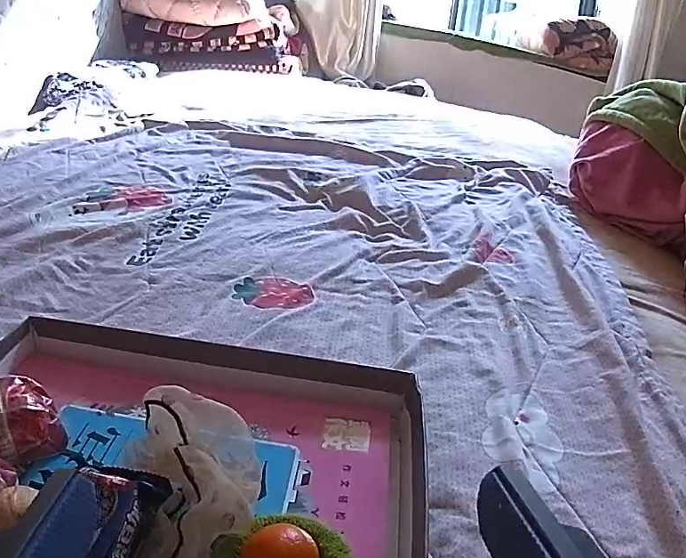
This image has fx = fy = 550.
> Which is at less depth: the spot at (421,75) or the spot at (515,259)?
the spot at (515,259)
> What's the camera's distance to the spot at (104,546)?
about 21.1 cm
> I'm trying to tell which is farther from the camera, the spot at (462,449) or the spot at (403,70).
the spot at (403,70)
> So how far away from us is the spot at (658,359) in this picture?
about 51.3 cm
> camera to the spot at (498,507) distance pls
about 10.1 cm
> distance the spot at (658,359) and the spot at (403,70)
about 249.9 cm
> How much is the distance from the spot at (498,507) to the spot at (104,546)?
about 19.3 cm
